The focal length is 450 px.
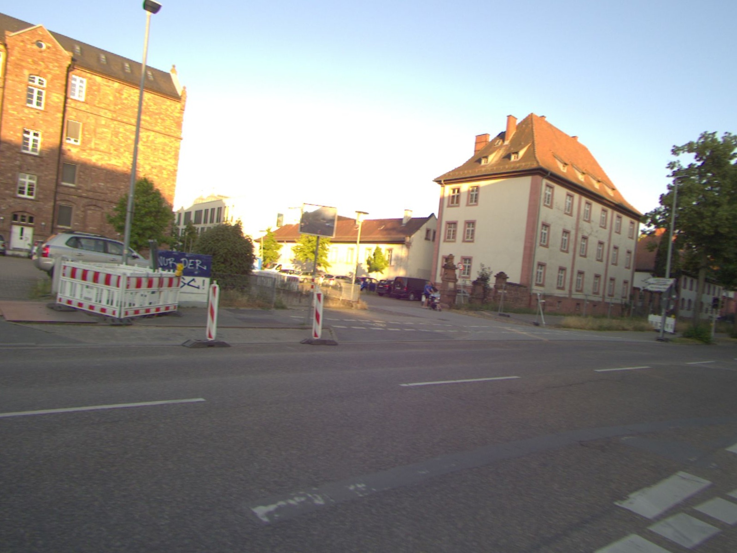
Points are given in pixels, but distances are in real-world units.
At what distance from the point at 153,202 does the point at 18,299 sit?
99.6 feet

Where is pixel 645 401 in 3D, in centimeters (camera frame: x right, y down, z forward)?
(471, 204, 756)

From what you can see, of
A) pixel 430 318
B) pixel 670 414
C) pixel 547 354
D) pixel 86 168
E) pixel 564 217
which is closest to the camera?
pixel 670 414

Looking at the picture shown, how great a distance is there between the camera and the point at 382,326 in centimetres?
1567

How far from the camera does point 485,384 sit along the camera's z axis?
25.2 ft

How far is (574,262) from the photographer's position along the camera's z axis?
42.7 meters

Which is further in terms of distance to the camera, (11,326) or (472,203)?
(472,203)

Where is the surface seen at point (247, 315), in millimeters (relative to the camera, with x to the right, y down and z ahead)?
(-3755, 1165, 14188)

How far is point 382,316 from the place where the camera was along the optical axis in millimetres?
19485

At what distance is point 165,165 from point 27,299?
40231mm

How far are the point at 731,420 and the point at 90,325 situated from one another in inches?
463

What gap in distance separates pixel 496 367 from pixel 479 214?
34.0m

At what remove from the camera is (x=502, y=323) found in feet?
76.9

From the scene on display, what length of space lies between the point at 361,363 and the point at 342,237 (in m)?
50.4

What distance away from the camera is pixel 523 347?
14314mm

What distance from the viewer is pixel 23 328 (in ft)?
27.9

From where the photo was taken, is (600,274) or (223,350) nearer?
(223,350)

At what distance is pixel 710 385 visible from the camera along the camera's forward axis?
1035cm

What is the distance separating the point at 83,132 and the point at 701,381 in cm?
5031

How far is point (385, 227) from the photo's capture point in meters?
54.9

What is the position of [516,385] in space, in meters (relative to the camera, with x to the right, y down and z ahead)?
(2.60, 1.83, 7.87)

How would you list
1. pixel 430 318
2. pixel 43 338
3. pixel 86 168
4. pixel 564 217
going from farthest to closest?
pixel 86 168
pixel 564 217
pixel 430 318
pixel 43 338

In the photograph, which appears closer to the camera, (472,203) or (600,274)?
(472,203)
